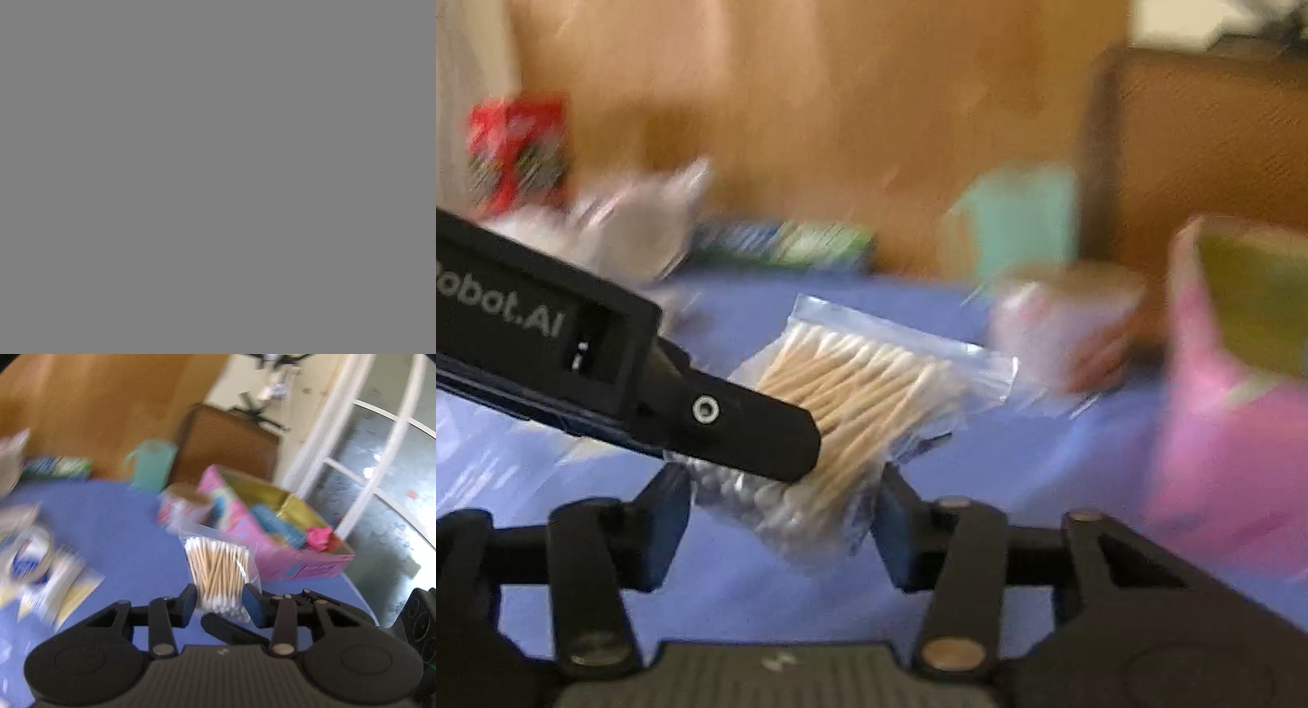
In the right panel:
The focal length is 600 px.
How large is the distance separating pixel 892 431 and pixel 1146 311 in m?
0.44

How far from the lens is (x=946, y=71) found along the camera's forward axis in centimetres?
52.4

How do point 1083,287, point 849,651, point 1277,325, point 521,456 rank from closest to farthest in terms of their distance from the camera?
point 849,651 → point 521,456 → point 1083,287 → point 1277,325

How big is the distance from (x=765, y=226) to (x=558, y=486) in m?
0.42

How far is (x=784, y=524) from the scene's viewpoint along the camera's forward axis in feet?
0.41

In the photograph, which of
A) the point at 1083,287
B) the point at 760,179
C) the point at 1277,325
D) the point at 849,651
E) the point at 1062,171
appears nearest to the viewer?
the point at 849,651

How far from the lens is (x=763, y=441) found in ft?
0.37

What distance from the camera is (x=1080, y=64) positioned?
48.4 cm

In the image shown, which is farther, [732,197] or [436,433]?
[732,197]

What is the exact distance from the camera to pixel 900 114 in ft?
1.82

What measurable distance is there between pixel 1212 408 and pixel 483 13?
97.2 cm

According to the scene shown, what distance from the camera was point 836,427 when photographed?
0.14m

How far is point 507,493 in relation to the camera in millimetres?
231

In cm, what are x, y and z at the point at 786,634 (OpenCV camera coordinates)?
(-2.5, 9.1, 17.9)

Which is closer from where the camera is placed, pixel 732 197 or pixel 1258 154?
pixel 1258 154

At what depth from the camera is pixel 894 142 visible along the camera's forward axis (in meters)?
0.57

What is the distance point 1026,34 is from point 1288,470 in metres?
0.45

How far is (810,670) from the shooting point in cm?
5.5

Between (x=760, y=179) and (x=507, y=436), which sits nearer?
(x=507, y=436)

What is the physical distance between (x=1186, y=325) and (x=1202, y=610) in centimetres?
21.0

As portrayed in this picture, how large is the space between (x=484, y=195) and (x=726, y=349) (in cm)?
37.1

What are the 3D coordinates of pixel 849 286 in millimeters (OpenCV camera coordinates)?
(-18, -58, 519)

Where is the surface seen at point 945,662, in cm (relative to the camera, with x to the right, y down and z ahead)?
(0.9, 3.3, 5.8)
